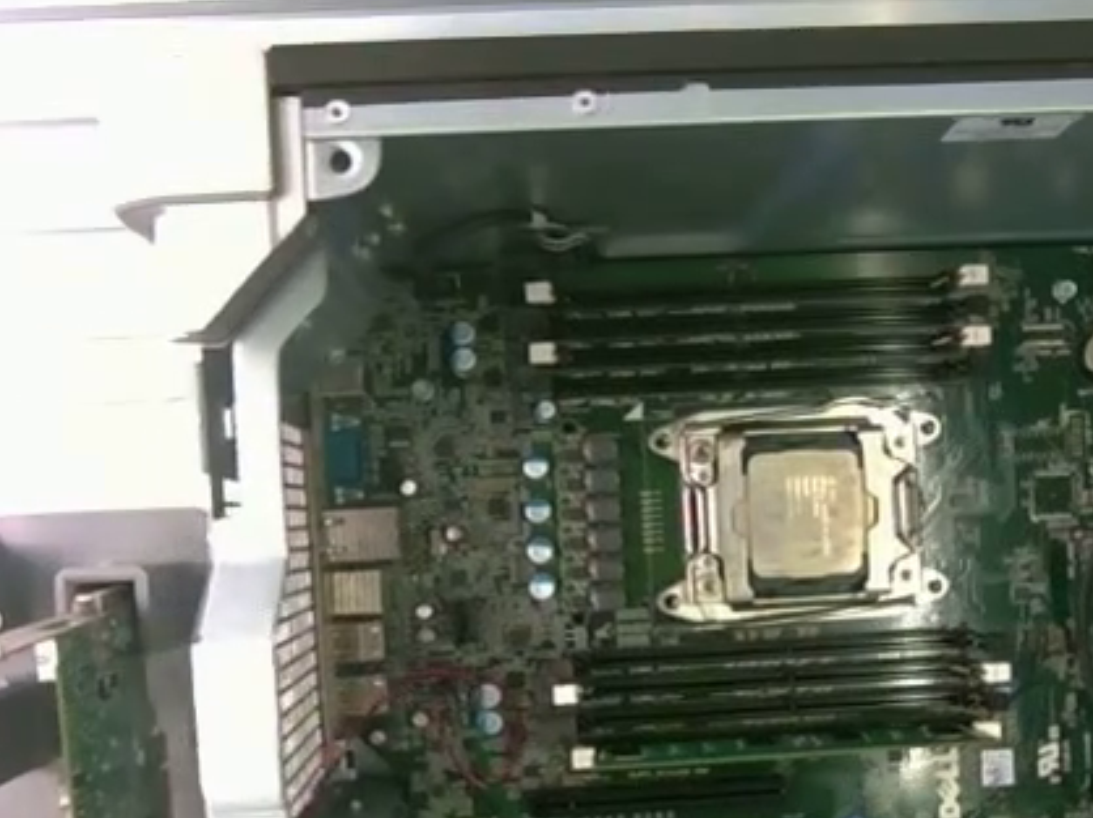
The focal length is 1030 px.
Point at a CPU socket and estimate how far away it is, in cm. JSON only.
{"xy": [801, 497], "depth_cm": 35.3}
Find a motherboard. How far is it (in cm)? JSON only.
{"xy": [702, 550], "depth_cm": 35.5}
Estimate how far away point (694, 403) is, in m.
0.357
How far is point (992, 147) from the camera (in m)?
0.257
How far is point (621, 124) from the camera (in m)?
0.208
